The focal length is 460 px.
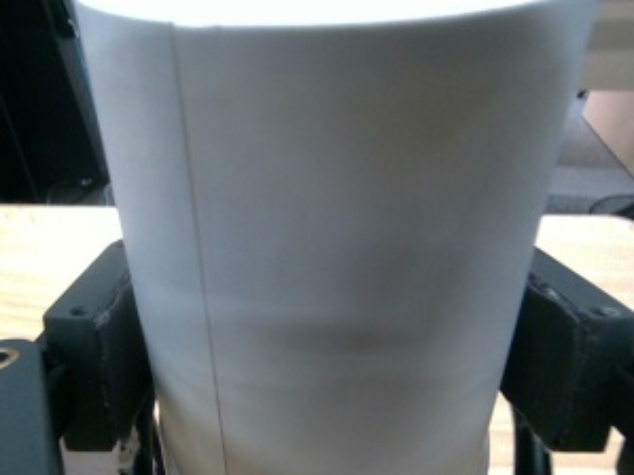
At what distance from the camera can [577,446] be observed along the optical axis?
3.00 inches

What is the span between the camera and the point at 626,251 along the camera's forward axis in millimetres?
333

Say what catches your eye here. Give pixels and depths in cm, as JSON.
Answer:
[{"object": "cylinder", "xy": [329, 213], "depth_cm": 4.6}]

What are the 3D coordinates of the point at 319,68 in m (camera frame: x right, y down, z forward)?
(0.000, -0.014, 0.039)

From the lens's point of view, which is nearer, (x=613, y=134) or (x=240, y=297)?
(x=240, y=297)

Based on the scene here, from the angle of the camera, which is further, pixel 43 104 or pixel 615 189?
pixel 615 189

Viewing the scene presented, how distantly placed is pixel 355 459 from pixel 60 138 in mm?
1439

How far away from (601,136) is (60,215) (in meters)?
1.945

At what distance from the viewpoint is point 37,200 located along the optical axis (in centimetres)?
127.8

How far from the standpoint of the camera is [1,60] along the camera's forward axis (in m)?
1.050

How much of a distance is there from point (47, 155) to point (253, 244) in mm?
1445

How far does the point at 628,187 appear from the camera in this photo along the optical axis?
1.569m

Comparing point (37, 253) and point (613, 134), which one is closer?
point (37, 253)

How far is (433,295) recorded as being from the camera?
0.054 meters

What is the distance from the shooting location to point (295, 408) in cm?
6.0

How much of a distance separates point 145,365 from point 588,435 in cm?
7.3

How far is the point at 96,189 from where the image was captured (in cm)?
139.9

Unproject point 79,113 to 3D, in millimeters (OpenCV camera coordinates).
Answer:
(-687, -359, 1271)
